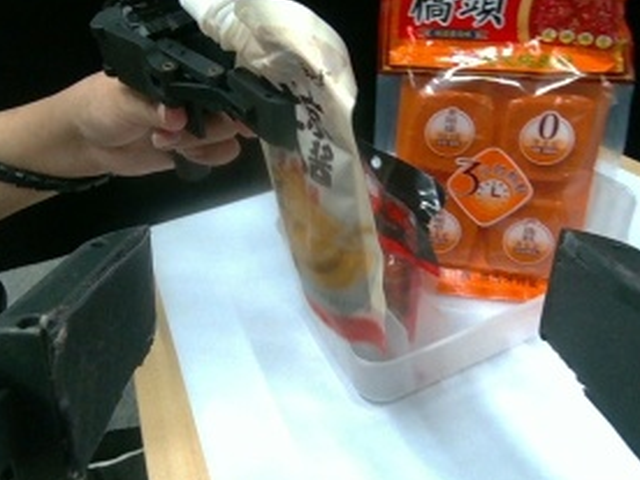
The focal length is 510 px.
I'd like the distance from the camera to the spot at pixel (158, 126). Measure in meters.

0.273 meters, roughly.

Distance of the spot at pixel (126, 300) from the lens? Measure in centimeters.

That's 8.2 centimeters.

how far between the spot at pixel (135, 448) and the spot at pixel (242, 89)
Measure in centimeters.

I'd say 33.4 centimeters.

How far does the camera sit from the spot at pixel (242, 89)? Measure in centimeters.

22.0 centimeters from the camera.

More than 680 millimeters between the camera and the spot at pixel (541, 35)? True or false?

False.

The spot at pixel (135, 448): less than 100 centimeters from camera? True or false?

True.

